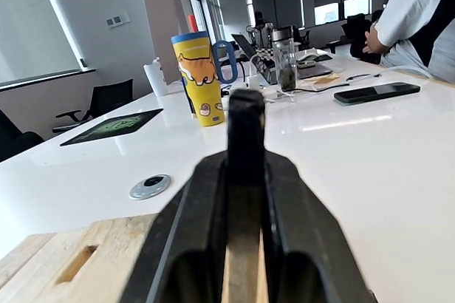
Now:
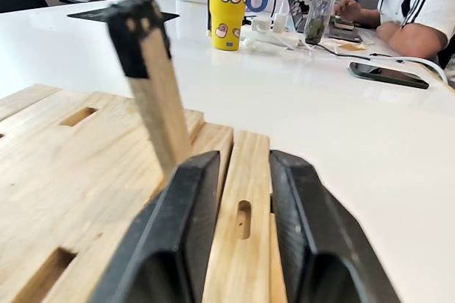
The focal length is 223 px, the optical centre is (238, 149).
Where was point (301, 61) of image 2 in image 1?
[287, 109]
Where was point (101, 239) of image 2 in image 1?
out of view
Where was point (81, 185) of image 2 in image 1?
out of view
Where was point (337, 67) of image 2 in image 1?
[323, 102]
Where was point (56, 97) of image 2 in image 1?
[51, 244]
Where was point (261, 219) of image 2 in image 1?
out of view
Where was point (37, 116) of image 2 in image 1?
[31, 279]
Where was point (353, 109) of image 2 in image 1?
[363, 137]
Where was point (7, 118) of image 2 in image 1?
[0, 293]
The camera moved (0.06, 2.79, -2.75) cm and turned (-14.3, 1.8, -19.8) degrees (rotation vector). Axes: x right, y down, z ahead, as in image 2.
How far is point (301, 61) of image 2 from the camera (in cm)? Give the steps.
Same point in image 1: (287, 109)
Lens distortion: small
With the camera's turn undone = (287, 109) rotated by (14.3, -1.8, 19.8) degrees = (304, 69)
Parallax in y = 69 - 61 = 8 px, too small to triangulate
Estimated depth ≈ 53.2 cm
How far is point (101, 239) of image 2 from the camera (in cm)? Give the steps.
Same point in image 1: out of view, so can't triangulate
Estimated depth ≈ 12.7 cm
